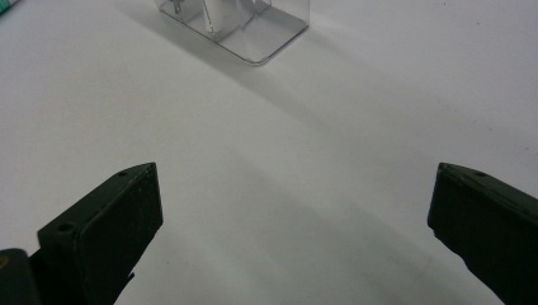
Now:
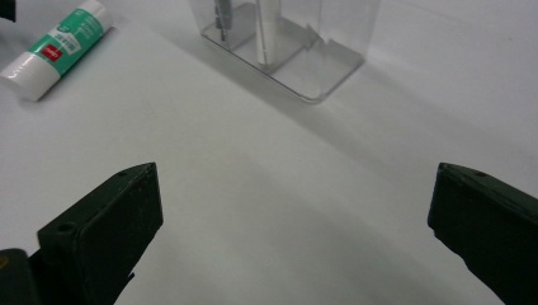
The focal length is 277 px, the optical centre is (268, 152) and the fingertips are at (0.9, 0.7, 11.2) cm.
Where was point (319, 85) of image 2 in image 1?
[262, 50]
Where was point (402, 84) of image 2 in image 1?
[341, 46]
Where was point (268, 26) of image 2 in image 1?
[213, 0]
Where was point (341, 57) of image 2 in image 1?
[285, 24]
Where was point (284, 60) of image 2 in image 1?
[232, 29]
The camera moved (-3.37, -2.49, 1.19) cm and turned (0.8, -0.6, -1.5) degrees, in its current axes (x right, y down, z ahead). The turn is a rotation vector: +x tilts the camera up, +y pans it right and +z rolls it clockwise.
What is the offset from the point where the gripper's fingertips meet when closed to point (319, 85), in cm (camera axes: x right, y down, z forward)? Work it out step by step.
In image 1: (262, 50)
Lens distortion: small
Corrected for the turn = (262, 50) rotated by (-0.8, 0.6, 1.5) degrees = (268, 54)
Shift in x = 268 − 319 = -51 px
Pixels from centre = 268 − 268 = 0 px
Depth = (focal length × move right − pixels from centre × move ahead) / shift = (277 × (-3.37) − 0 × 1.19) / (-51) = (-933.49 − 0) / (-51) = -933.49 / (-51) = 18.3 cm
Right of the camera = (x − centre x) × depth / focal length = (319 − 268) × 18.3 / 277 = 3.4 cm
Down from the camera = (y − centre y) × depth / focal length = (85 − 152) × 18.3 / 277 = -4.4 cm
From the fingertips = (right, down, depth) − fingertips = (3.4, -4.4, 18.3) − (0.9, 0.7, 11.2) = (2.5, -5.1, 7.1) cm
Between the fingers? no
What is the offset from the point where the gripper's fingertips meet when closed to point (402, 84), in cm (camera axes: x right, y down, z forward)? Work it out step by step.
In image 1: (341, 46)
Lens distortion: small
Corrected for the turn = (341, 46) rotated by (-0.8, 0.6, 1.5) degrees = (346, 52)
Shift in x = 346 − 402 = -56 px
Pixels from centre = 346 − 268 = 78 px
Depth = (focal length × move right − pixels from centre × move ahead) / shift = (277 × (-3.37) − 78 × 1.19) / (-56) = (-933.49 − 92.82) / (-56) = -1026.31 / (-56) = 18.3 cm
Right of the camera = (x − centre x) × depth / focal length = (402 − 268) × 18.3 / 277 = 8.9 cm
Down from the camera = (y − centre y) × depth / focal length = (84 − 152) × 18.3 / 277 = -4.5 cm
From the fingertips = (right, down, depth) − fingertips = (8.9, -4.5, 18.3) − (0.9, 0.7, 11.2) = (8.0, -5.2, 7.1) cm
Between the fingers? no
